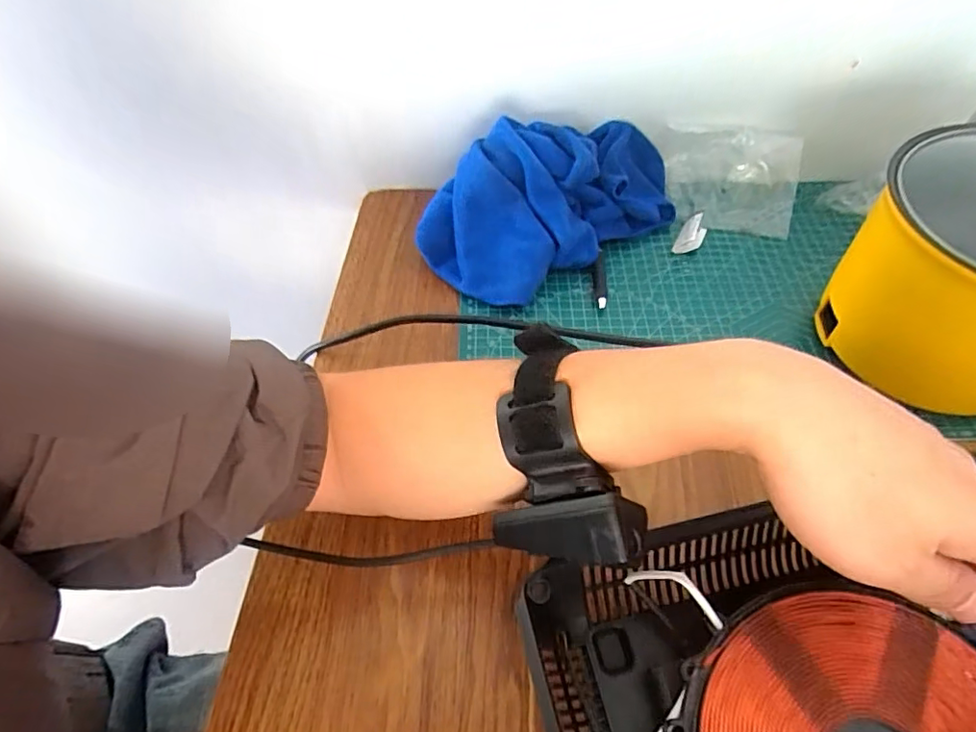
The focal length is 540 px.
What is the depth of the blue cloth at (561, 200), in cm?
47.1
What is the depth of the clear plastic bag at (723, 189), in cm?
50.5
